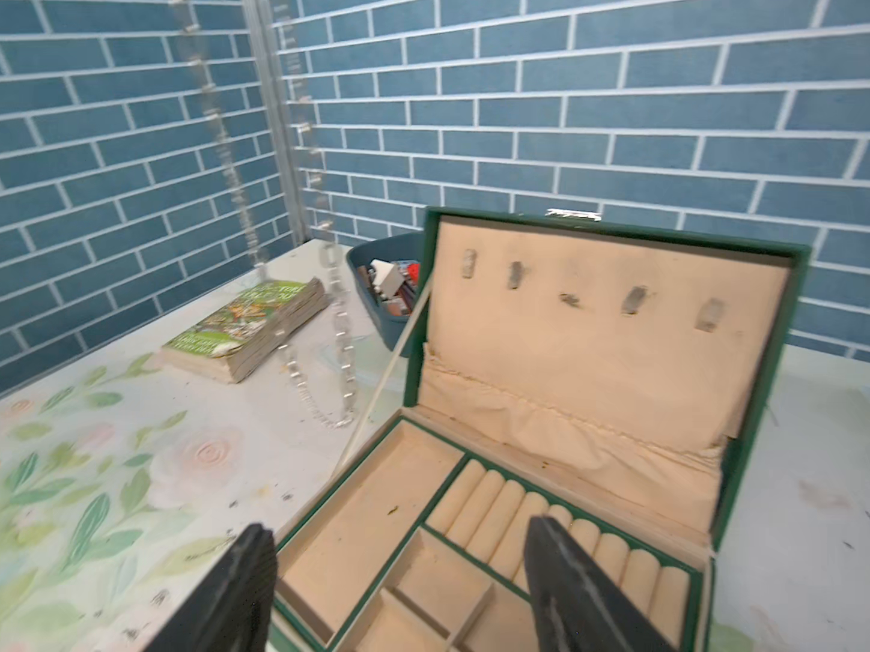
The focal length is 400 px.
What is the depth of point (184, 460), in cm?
41.1
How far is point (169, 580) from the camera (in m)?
0.31
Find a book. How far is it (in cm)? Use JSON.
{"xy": [226, 345], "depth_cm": 50.8}
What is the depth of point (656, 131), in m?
0.48
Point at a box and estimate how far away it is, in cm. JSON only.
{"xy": [602, 338], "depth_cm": 28.4}
